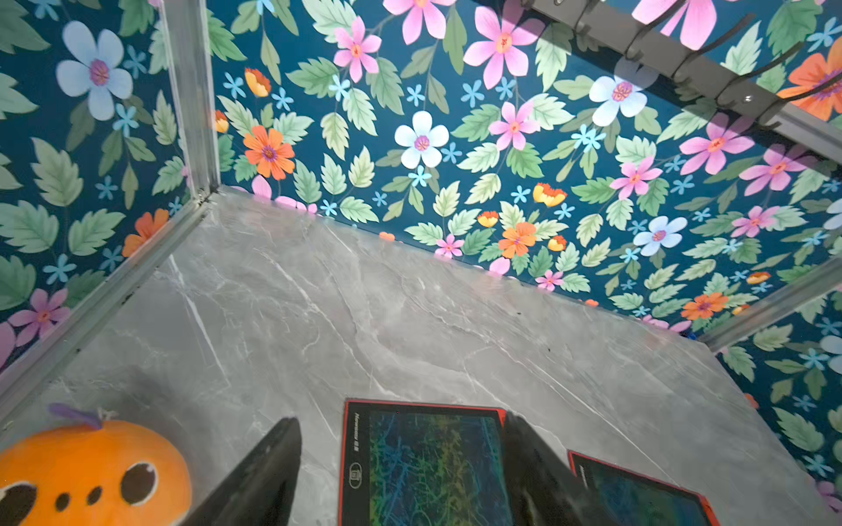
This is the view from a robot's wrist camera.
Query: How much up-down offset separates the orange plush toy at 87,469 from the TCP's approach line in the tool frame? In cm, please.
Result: down by 9.7
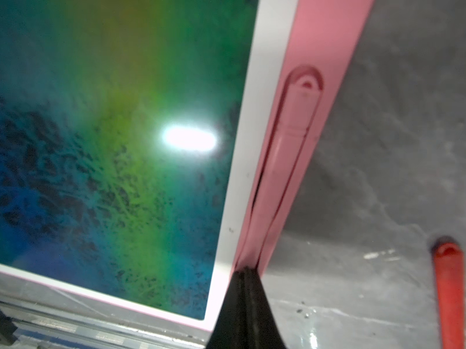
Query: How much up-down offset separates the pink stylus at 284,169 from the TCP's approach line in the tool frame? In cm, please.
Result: up by 5.9
